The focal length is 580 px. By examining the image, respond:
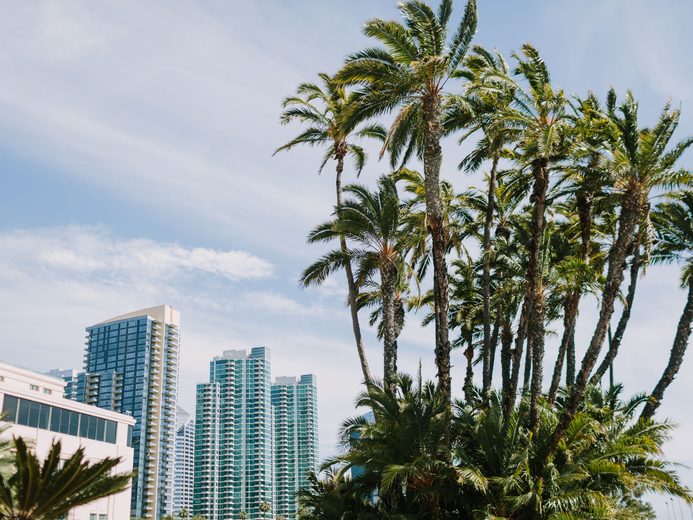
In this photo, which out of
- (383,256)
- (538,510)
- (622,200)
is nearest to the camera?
(538,510)

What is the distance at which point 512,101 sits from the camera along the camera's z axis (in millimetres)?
19622

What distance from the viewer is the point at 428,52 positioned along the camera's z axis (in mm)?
18959

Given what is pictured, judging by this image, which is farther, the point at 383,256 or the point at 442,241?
the point at 383,256

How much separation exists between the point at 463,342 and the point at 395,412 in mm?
15571

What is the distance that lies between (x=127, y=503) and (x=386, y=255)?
107 feet

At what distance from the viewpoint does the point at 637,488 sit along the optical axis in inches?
636

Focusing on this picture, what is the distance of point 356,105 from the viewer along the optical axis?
19.4 meters

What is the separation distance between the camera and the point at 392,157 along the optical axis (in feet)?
71.9

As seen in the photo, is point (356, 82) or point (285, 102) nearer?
point (356, 82)

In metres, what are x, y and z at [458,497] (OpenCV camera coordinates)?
(3.11, 6.59, 16.17)

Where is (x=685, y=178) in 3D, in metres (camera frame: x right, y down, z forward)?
(9.93, -2.38, 17.24)

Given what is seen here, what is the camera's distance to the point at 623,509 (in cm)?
1573

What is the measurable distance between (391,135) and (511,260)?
25.5 ft

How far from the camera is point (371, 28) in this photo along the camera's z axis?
18320 millimetres

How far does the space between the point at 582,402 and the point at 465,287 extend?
9842mm

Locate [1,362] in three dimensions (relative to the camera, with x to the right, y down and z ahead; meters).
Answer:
(-30.18, 8.94, 49.98)

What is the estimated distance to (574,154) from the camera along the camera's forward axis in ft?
58.6

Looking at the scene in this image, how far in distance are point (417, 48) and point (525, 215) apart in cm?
1095

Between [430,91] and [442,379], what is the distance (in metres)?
9.28

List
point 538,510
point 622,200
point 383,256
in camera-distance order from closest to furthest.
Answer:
1. point 538,510
2. point 622,200
3. point 383,256

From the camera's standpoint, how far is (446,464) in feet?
52.7

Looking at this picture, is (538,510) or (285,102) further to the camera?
(285,102)
